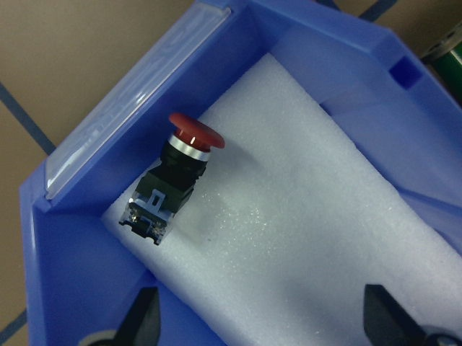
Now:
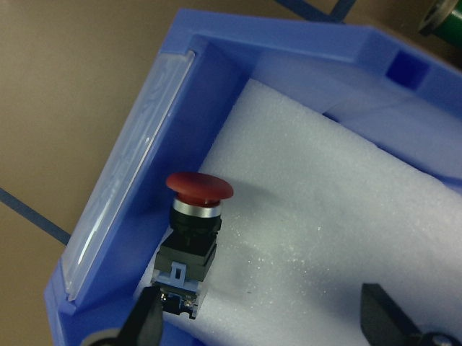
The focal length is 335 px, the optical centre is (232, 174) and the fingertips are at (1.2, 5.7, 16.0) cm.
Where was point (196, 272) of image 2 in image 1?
[172, 204]
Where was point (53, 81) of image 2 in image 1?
out of view
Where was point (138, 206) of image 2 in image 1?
[137, 131]
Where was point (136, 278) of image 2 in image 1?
[110, 200]
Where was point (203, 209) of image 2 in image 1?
[195, 150]
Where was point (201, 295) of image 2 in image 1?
[168, 228]
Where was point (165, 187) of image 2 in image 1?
[166, 121]
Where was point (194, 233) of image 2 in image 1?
[181, 170]
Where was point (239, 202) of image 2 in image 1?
[224, 158]
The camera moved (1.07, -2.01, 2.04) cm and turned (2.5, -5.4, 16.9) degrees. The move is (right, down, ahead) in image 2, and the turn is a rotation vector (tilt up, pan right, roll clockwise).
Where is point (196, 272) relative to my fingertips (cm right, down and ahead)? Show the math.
Same point in image 1: (172, 204)
Lens distortion: small
Corrected for the turn = (172, 204) rotated by (-2.5, 5.4, -16.9) degrees = (217, 230)
Shift in y = 230 - 272 = -42 px
Pixels from centre = 230 - 174 = 56 px
Depth = (focal length × move down - pixels from centre × move ahead) / shift = (335 × (-2.01) - 56 × 2.04) / (-42) = (-673.35 - 114.24) / (-42) = -787.59 / (-42) = 18.8 cm
Right of the camera = (x - centre x) × depth / focal length = (196 - 232) × 18.8 / 335 = -2.0 cm
Down from the camera = (y - centre y) × depth / focal length = (272 - 174) × 18.8 / 335 = 5.5 cm
From the fingertips = (right, down, depth) - fingertips = (-2.0, 5.5, 18.8) - (1.2, 5.7, 16.0) = (-3.2, -0.2, 2.8) cm
Between the fingers? no
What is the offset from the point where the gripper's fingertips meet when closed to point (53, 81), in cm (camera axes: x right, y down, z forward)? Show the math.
Same point in image 1: out of view, so can't triangulate
Depth ≈ 25.5 cm
Right of the camera = (x - centre x) × depth / focal length = (53 - 232) × 25.5 / 335 = -13.6 cm
Down from the camera = (y - centre y) × depth / focal length = (81 - 174) × 25.5 / 335 = -7.1 cm
From the fingertips = (right, down, depth) - fingertips = (-13.6, -7.1, 25.5) - (1.2, 5.7, 16.0) = (-14.8, -12.8, 9.5) cm
Between the fingers? no
